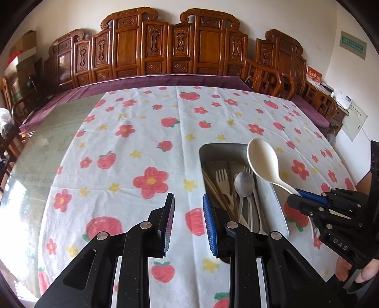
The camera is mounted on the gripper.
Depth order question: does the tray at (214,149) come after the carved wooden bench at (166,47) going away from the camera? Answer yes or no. No.
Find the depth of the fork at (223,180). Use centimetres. About 27.1 centimetres.
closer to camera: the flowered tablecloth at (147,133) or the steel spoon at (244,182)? The steel spoon is the nearer one.
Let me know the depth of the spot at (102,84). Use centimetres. It's 91.2 centimetres away.
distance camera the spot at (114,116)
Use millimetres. Roughly 412 millimetres from the viewpoint.
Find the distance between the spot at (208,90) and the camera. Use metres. It's roughly 0.567 metres from the lens.
